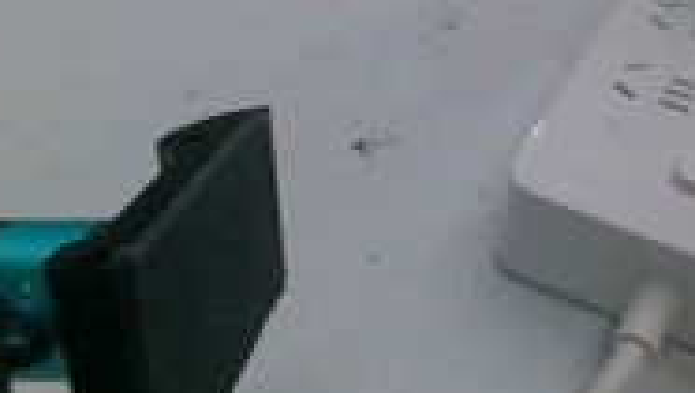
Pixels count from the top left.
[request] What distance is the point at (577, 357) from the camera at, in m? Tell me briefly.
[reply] The point at (577, 357) has a depth from the camera of 0.189 meters.
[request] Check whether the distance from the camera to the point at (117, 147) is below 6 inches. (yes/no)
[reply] no
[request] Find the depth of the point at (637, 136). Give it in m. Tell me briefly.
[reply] From the lens, the point at (637, 136) is about 0.201 meters away.
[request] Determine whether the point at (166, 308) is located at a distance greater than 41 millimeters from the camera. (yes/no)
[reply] yes
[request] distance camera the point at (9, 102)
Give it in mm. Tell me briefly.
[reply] The range from the camera to the point at (9, 102) is 258 millimeters.
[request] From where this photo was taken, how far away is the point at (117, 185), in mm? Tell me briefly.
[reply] From the lens, the point at (117, 185) is about 232 millimeters away.
